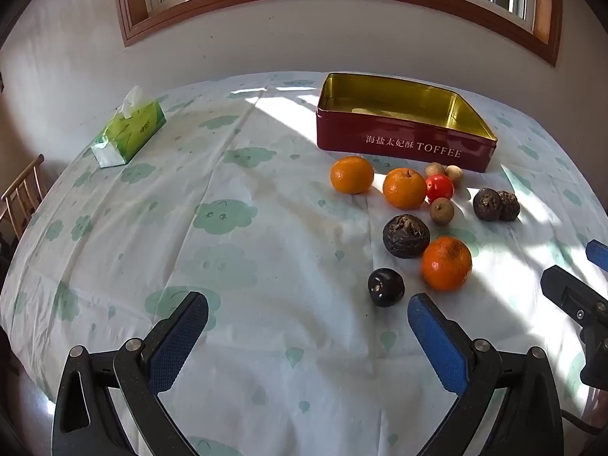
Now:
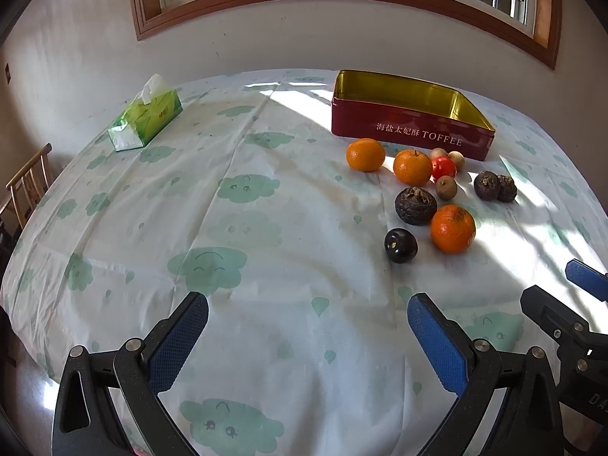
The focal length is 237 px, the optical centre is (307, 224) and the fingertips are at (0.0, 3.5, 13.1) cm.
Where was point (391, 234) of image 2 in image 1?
[375, 276]
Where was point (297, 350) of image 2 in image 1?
[272, 397]
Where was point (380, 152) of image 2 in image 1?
[368, 172]
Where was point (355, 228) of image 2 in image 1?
[336, 266]
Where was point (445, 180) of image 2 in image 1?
[441, 204]
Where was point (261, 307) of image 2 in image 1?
[236, 352]
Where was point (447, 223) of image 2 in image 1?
[439, 261]
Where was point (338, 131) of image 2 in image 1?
[324, 145]
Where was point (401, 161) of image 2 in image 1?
[392, 183]
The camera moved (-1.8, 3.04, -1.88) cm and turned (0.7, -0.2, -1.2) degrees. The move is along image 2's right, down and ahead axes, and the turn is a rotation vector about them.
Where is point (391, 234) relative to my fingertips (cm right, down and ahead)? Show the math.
In image 1: (375, 276)
Lens distortion: small
Corrected for the turn = (375, 276) rotated by (-0.7, 0.2, 1.2) degrees = (375, 281)
Shift in y = 281 - 234 = 47 px
Pixels from centre = 281 - 224 = 57 px
Depth = (focal length * move down - pixels from centre * move ahead) / shift = (237 * 3.04 - 57 * (-1.88)) / 47 = (720.48 - (-107.16)) / 47 = 827.64 / 47 = 17.6 cm
Right of the camera ≈ 6.5 cm
Down from the camera ≈ 0.8 cm
From the fingertips = (right, down, depth) - fingertips = (6.5, 0.8, 17.6) - (0.0, 3.5, 13.1) = (6.5, -2.7, 4.5) cm
If I closed now, would that point be between the fingertips? no
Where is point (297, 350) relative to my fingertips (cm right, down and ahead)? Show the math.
In image 1: (272, 397)
Lens distortion: too large to triangulate
Estimated depth ≈ 13.6 cm
Right of the camera ≈ -0.6 cm
Down from the camera ≈ 8.1 cm
From the fingertips = (right, down, depth) - fingertips = (-0.6, 8.1, 13.6) - (0.0, 3.5, 13.1) = (-0.6, 4.6, 0.5) cm
If I closed now, would that point be between the fingertips? no
